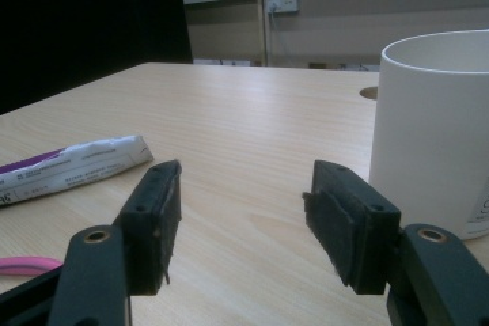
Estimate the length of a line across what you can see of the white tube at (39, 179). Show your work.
Physical span ≈ 3.3 cm
Edges: (33, 158), (43, 193)
Apparent span = √((43 - 33)² + (193 - 158)²) = 36 px
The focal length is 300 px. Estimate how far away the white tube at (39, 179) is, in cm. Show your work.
Depth = focal length × physical span / apparent span = 300 × 3.3 / 36 = 27.5 cm
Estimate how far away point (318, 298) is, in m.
0.148
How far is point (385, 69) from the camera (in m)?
0.147
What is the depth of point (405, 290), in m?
0.066
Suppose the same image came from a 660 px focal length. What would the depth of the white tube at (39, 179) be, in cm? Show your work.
Depth = focal length × physical span / apparent span = 660 × 3.3 / 36 = 60.5 cm
